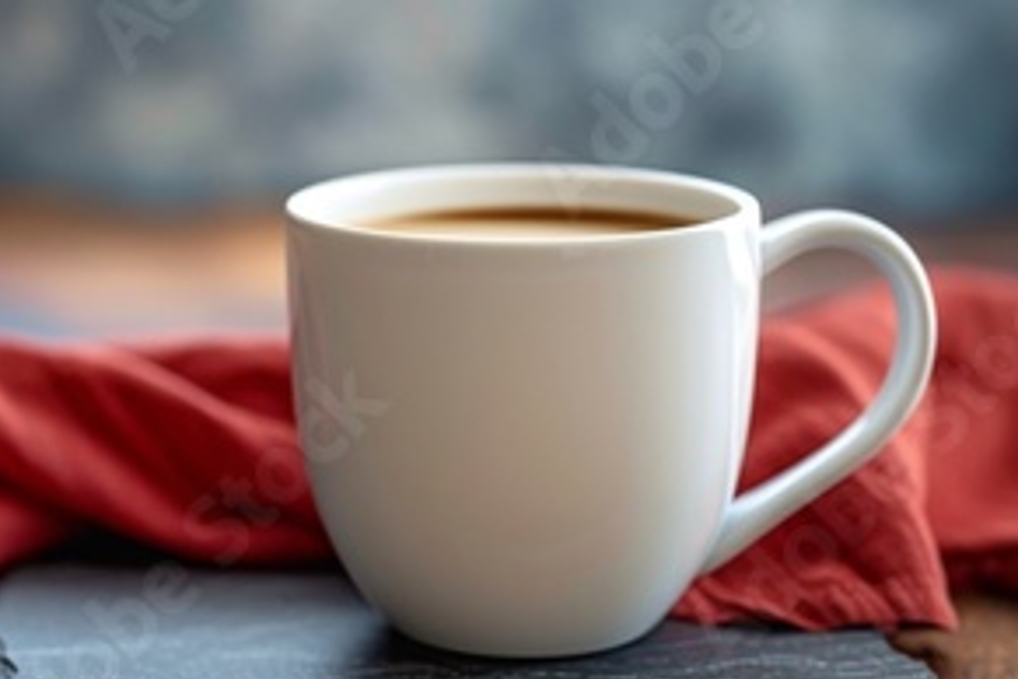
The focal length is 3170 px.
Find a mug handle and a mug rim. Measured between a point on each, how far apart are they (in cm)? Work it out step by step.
Mug handle: pixel (886, 397), depth: about 58.4 cm
Mug rim: pixel (498, 176), depth: about 60.9 cm
Gap in the image plane: about 8.2 cm
Depth gap = 60.9 - 58.4 = 2.5 cm
Straight-line distance = sqrt(gap in the image plane^2 + depth gap^2) = sqrt(8.2^2 + 2.5^2) = 8.6 cm
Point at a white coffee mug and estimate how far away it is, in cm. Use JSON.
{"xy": [554, 397], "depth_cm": 55.4}
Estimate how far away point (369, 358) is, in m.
0.561
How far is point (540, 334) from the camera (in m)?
0.551
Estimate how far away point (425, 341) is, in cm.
55.4
